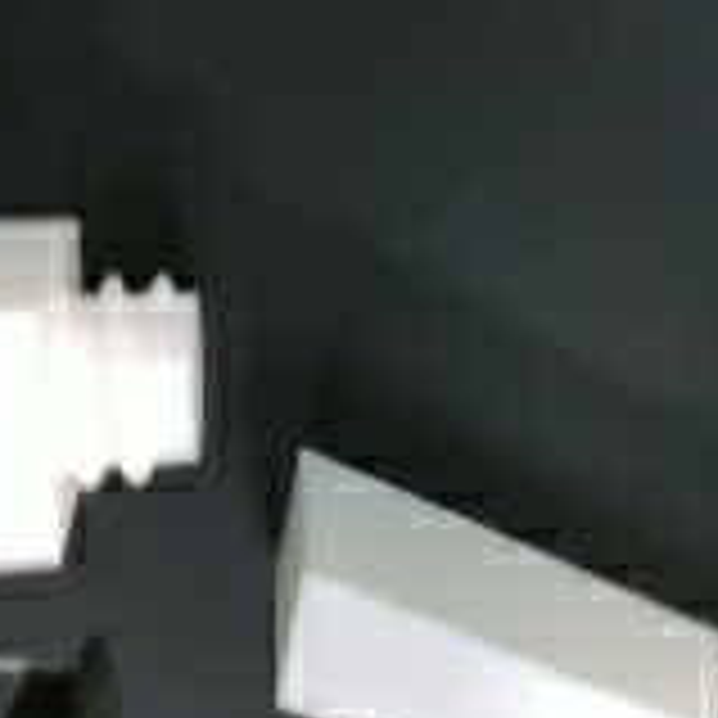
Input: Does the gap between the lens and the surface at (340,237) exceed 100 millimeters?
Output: Yes.
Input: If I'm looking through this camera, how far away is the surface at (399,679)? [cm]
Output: Its depth is about 15.4 centimeters.
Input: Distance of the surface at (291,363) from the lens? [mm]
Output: Approximately 169 millimeters.
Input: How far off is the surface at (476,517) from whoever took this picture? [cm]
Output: I'd estimate 18.5 centimeters.
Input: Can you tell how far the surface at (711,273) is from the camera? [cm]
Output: Looks like 17.6 centimeters.
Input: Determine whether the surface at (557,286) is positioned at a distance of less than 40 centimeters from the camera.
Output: Yes.
